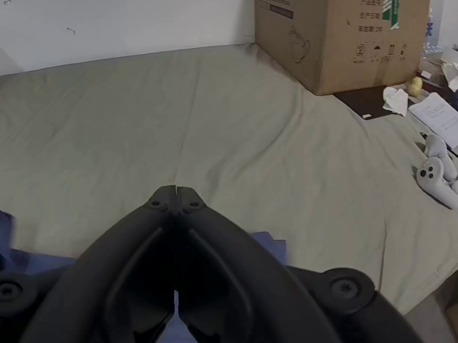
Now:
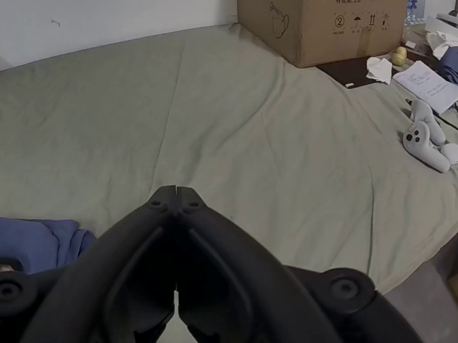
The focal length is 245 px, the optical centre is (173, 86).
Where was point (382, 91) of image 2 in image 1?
[398, 123]
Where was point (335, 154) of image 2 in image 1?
[351, 189]
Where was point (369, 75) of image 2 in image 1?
[386, 106]
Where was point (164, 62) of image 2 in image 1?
[180, 80]
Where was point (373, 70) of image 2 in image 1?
[390, 100]
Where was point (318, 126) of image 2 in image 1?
[336, 159]
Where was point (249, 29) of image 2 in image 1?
[267, 51]
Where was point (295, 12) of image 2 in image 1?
[317, 39]
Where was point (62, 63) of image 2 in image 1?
[75, 73]
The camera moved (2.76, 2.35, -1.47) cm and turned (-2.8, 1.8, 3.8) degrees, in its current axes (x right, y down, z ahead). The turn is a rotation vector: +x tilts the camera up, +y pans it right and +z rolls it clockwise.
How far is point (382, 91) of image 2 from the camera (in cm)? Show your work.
Same point in image 1: (398, 123)
Lens distortion: too large to triangulate
Depth by eye ≈ 51.1 cm
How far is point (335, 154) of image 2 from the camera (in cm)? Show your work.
Same point in image 1: (351, 189)
Lens distortion: too large to triangulate
Depth by eye ≈ 38.2 cm
